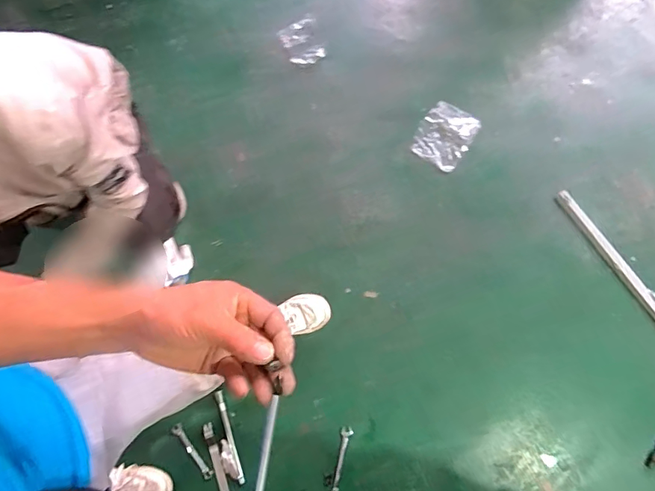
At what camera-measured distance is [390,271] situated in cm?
133.8

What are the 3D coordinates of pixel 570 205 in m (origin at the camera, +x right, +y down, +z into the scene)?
(0.744, -0.121, 1.346)

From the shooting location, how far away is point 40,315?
0.339 metres

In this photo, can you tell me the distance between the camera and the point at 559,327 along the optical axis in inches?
52.33

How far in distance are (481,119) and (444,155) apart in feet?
0.596

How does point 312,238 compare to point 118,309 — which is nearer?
point 118,309

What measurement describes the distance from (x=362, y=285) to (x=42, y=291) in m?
1.045

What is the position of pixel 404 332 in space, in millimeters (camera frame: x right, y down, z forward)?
(225, 253, 1286)

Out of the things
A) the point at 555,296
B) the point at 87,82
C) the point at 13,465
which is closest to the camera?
the point at 13,465

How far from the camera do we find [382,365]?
4.169 feet

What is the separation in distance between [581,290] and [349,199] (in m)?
0.753

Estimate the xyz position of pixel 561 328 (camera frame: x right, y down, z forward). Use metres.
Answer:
(0.704, 0.250, 1.326)

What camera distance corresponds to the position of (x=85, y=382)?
20.20 inches

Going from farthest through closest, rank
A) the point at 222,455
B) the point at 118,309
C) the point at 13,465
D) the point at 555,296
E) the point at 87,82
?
1. the point at 555,296
2. the point at 222,455
3. the point at 87,82
4. the point at 13,465
5. the point at 118,309

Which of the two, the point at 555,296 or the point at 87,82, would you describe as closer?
the point at 87,82

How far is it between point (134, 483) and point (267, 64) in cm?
129.6

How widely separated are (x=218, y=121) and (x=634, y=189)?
4.368 feet

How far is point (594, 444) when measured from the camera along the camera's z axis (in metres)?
1.236

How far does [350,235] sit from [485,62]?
0.757m

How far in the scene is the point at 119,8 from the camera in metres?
1.478

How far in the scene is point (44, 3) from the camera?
1.656 meters

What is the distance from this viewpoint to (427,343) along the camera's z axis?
127.8 centimetres

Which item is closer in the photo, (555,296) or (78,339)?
(78,339)
